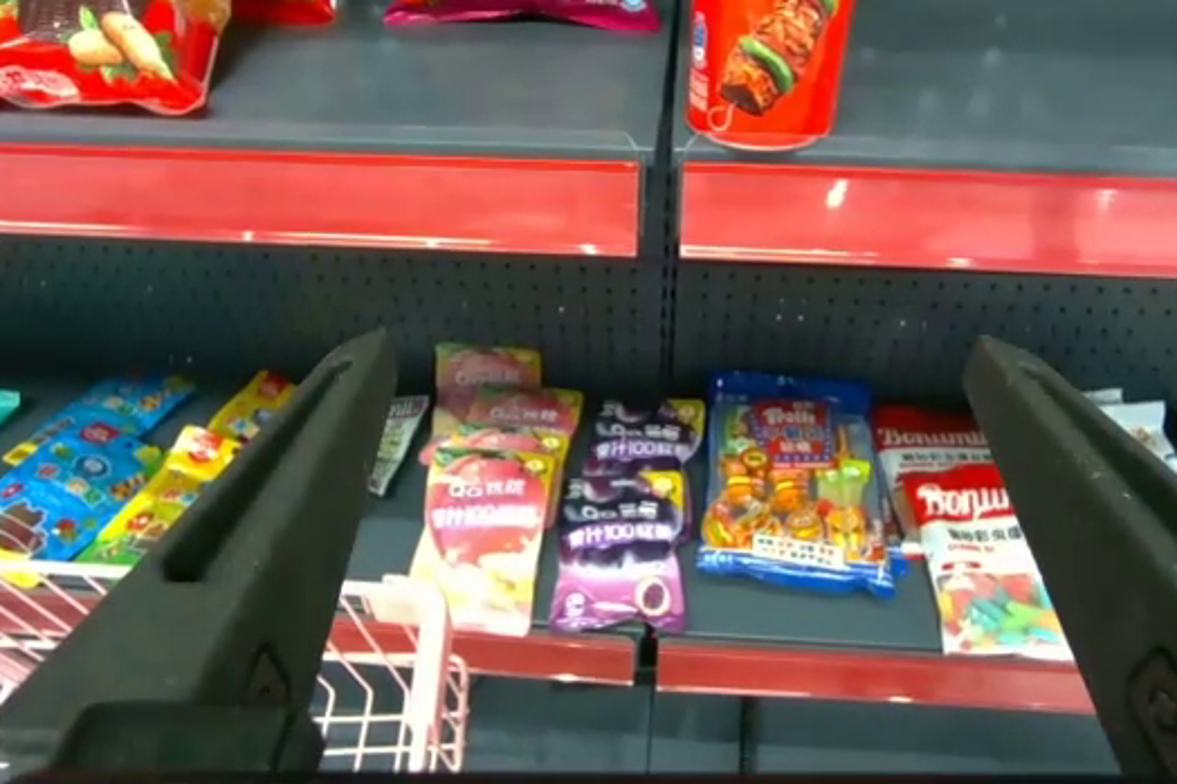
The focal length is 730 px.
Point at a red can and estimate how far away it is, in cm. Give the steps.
Position in the image: (769, 19)
Endpoints: (692, 58), (840, 64)
Apparent size = √((840 - 692)² + (64 - 58)²) = 148 px
Physical size ≈ 6.0 cm
Distance = focal length × physical size / apparent size = 730 × 6.0 / 148 = 29.6 cm
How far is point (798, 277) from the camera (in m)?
0.69
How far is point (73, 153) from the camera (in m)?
0.32
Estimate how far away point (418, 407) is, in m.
0.75
